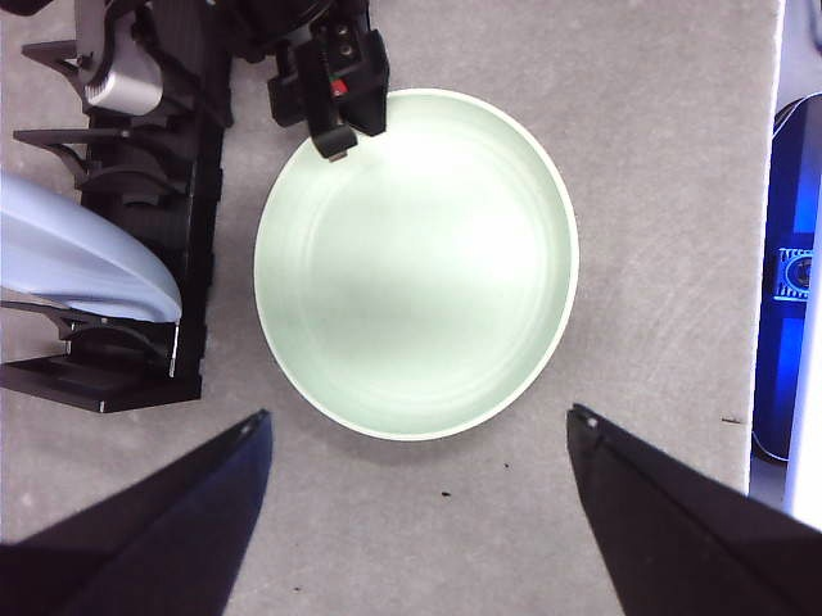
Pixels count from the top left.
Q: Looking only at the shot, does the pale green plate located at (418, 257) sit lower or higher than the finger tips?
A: Higher
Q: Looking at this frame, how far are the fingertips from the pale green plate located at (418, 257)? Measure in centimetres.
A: Approximately 23 cm
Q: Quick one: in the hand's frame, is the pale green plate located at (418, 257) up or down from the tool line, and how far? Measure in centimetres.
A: 2 cm down
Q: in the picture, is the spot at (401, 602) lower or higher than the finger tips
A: Lower
